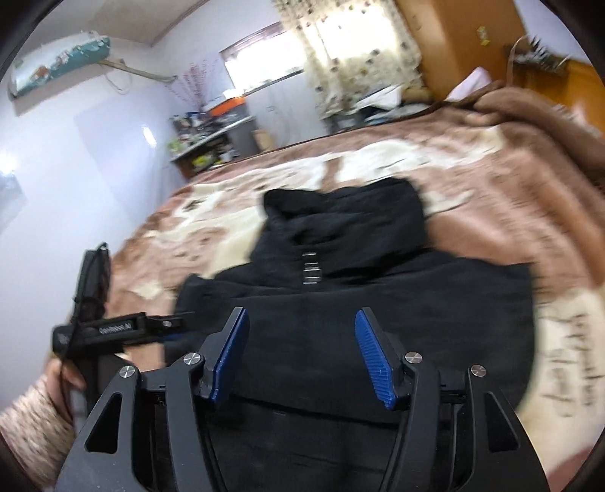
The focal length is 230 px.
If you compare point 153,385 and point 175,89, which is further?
point 175,89

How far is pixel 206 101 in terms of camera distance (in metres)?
1.72

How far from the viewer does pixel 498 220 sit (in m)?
0.29

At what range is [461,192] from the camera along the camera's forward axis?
395mm

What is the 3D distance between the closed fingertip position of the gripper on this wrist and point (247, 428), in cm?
18.8

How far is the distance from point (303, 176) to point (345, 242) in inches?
19.22

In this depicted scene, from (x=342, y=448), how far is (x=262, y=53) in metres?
2.26

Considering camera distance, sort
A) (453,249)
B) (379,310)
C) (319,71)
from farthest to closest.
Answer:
(319,71)
(453,249)
(379,310)

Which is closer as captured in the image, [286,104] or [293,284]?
[293,284]

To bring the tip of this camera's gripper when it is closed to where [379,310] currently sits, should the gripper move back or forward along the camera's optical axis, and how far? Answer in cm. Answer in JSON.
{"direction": "forward", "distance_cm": 11.3}

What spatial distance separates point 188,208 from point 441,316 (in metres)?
1.03

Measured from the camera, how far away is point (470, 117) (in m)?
0.56

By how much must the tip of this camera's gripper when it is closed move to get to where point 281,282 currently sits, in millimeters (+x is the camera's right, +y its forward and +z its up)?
(-32, 221, -7)

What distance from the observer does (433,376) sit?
62 millimetres

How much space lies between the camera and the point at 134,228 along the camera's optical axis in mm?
1481

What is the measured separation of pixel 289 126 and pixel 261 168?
43.53 inches

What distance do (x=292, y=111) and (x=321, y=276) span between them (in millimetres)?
1868

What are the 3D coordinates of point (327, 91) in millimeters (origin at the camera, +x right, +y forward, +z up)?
(185, 1436, 1213)

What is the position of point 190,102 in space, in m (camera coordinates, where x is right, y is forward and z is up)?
(-1.085, 1.721, 1.456)

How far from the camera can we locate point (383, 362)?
0.07 m

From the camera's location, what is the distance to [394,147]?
679 millimetres

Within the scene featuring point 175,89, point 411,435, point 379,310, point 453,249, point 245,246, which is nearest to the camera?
point 411,435

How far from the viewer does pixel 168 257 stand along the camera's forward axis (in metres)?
0.64

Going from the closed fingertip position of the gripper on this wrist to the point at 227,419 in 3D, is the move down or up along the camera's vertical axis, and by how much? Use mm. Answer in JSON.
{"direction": "down", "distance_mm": 159}

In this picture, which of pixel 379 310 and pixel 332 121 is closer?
pixel 379 310

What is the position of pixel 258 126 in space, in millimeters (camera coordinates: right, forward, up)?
(-393, 1865, 1144)

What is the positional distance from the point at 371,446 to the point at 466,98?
1.05 meters
